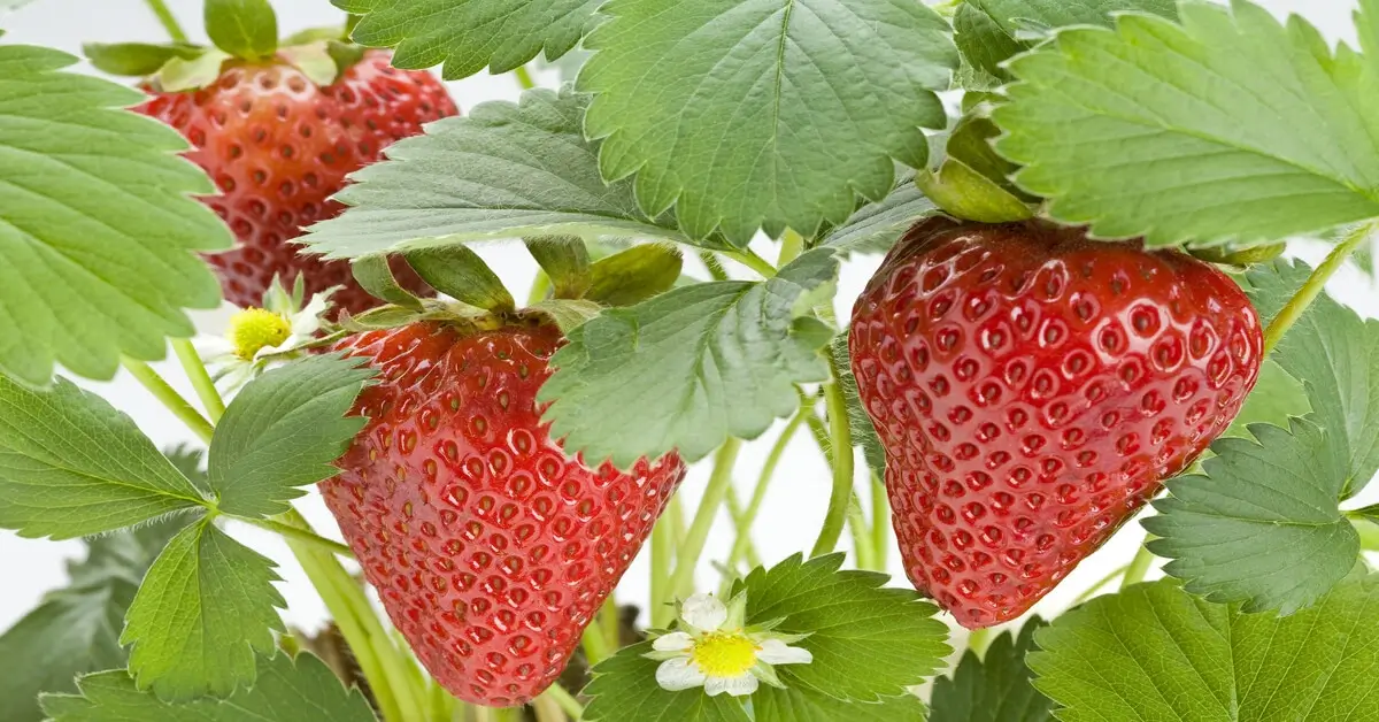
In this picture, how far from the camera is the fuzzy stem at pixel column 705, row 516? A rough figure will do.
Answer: 264 mm
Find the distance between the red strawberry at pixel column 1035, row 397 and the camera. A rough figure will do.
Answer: 204 mm
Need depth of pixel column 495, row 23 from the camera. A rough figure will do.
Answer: 216 mm
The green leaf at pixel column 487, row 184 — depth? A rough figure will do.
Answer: 226 mm
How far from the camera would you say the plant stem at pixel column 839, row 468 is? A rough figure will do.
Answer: 226 mm
